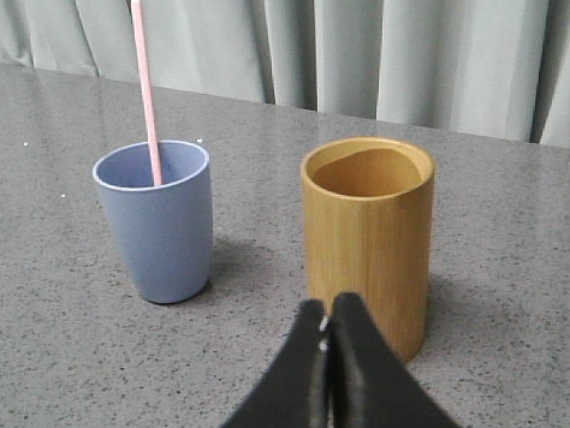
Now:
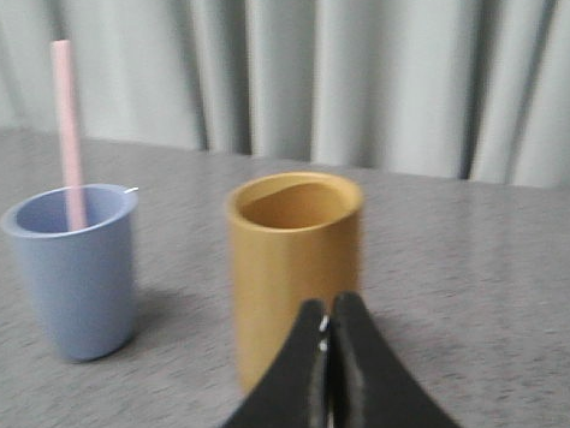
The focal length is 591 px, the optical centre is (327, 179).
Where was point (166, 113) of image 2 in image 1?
[233, 65]
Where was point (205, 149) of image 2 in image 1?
[268, 102]
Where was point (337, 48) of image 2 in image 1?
[408, 3]
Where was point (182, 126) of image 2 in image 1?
[248, 78]
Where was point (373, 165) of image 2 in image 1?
[437, 123]
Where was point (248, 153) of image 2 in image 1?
[311, 107]
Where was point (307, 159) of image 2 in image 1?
[370, 116]
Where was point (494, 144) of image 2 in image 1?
[568, 108]
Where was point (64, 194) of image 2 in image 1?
[142, 149]
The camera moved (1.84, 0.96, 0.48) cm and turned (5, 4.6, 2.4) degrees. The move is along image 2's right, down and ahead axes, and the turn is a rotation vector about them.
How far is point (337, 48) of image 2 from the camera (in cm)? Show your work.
Match in image 1: (408, 3)
Lens distortion: small
Without the rotation = (408, 3) rotated by (-5, -4.6, -2.4) degrees = (353, 57)
Disparity in x = 353 - 337 = 16 px
Pixels from centre = 353 - 327 = 26 px
Depth = (focal length · move right - pixels from centre · move ahead) / disparity = (591 · 1.84 - 26 · 0.48) / 16 = (1087.44 - 12.48) / 16 = 1074.96 / 16 = 67.2 cm
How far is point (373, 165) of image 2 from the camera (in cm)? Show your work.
Match in image 1: (437, 123)
Lens distortion: small
Without the rotation = (437, 123) rotated by (-5, -4.6, -2.4) degrees = (387, 172)
Disparity in x = 387 - 373 = 14 px
Pixels from centre = 387 - 327 = 60 px
Depth = (focal length · move right - pixels from centre · move ahead) / disparity = (591 · 1.84 - 60 · 0.48) / 14 = (1087.44 - 28.8) / 14 = 1058.64 / 14 = 75.6 cm
